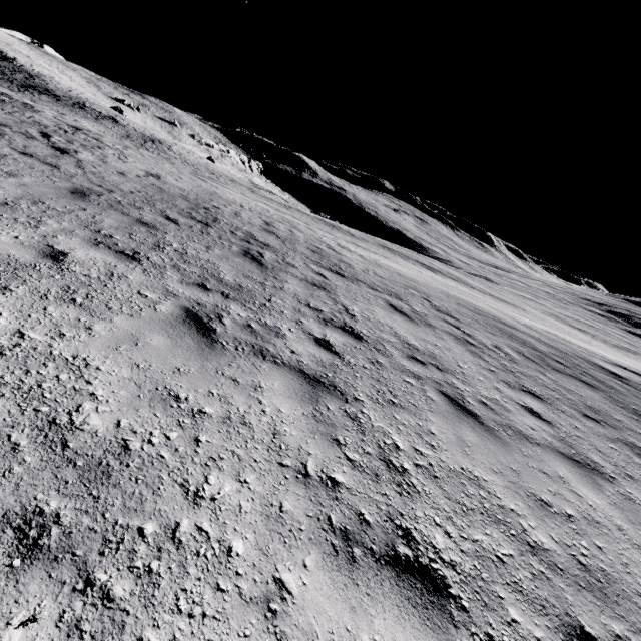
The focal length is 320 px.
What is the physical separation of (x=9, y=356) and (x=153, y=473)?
5.50ft

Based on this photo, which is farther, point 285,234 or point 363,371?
point 285,234

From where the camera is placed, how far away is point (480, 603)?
2.27 metres

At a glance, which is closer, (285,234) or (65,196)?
(65,196)

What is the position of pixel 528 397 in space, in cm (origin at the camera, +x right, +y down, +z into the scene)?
(422, 155, 650)

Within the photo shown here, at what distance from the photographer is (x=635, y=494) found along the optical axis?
454 centimetres

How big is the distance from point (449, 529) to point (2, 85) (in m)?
77.4

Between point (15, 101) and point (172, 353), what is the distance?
71.3 feet

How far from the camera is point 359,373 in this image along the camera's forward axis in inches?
187

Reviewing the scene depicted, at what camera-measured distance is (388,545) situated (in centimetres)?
241

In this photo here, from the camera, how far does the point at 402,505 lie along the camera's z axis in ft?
9.21

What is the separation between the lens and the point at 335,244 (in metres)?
16.0

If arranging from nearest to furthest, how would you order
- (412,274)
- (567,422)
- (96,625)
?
(96,625) → (567,422) → (412,274)

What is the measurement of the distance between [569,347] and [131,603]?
16.8m

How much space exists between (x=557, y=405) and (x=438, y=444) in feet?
14.9

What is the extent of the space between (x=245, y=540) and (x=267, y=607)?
1.25 ft

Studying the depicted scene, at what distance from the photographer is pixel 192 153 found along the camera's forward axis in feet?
227

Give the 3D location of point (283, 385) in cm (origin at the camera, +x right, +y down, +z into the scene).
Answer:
(-43, 76, 377)

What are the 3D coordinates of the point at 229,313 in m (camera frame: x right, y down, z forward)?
(-1.39, -0.10, 4.93)

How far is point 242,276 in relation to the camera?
6.60 m

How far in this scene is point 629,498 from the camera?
4375 mm

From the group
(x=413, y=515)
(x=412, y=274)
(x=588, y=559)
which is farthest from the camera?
(x=412, y=274)

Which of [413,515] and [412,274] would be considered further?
[412,274]
